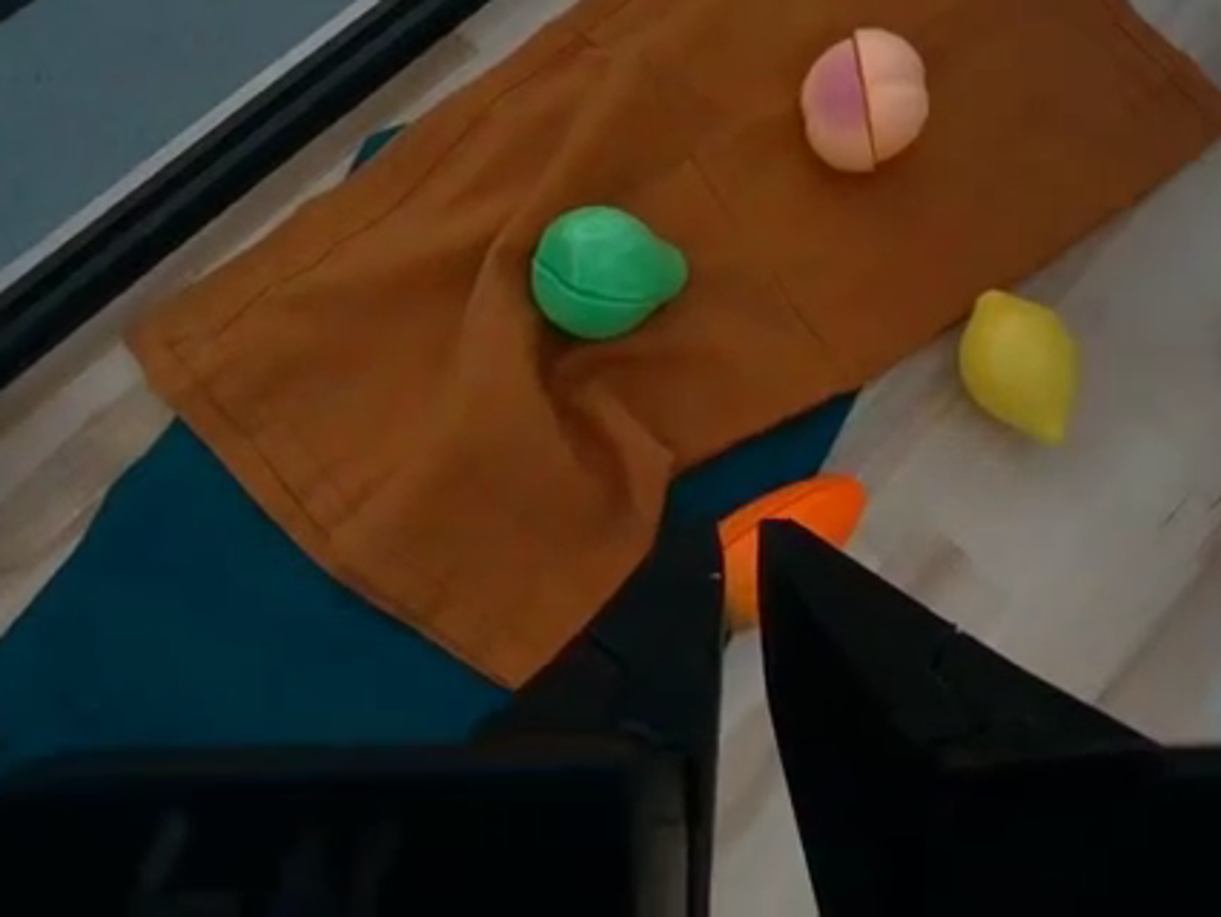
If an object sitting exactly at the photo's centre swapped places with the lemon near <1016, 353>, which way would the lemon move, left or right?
left
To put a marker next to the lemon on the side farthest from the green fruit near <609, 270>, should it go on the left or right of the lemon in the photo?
right
